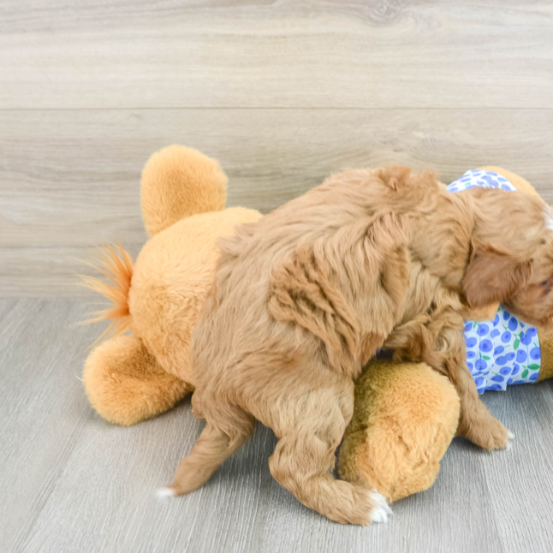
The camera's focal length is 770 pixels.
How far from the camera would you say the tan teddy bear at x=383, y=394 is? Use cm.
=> approximately 58.6 centimeters
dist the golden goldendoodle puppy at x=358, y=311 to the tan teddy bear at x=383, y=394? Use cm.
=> approximately 8.3 centimeters
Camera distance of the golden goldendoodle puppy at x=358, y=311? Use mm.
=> approximately 538 millimeters
